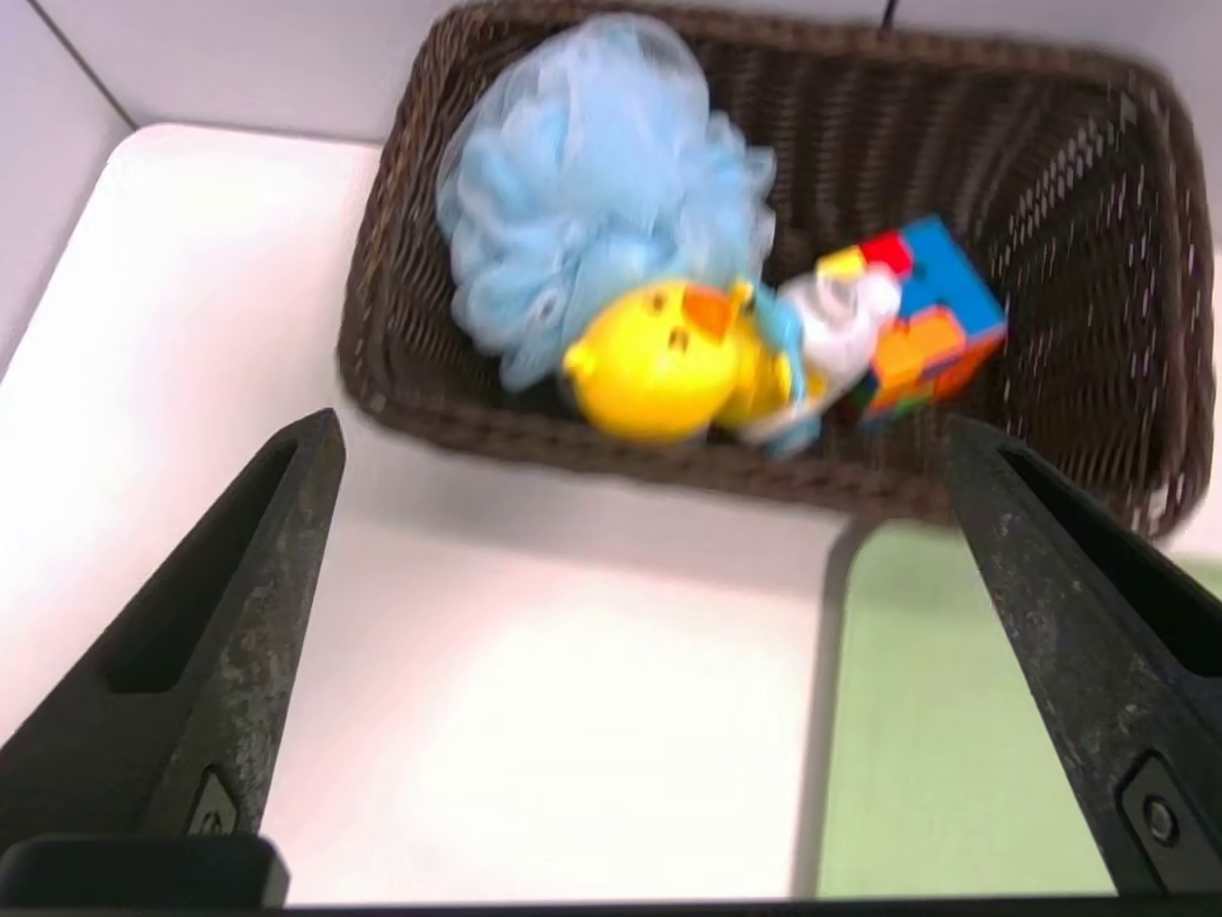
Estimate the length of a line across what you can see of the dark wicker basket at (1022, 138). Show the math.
Actual size ≈ 30.4 cm
Edge pixels: (365, 215), (1209, 306)
Apparent size = sqrt((1209 - 365)^2 + (306 - 215)^2) = 849 px
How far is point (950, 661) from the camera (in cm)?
33.9
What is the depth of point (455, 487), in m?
0.38
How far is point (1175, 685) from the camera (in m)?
0.07
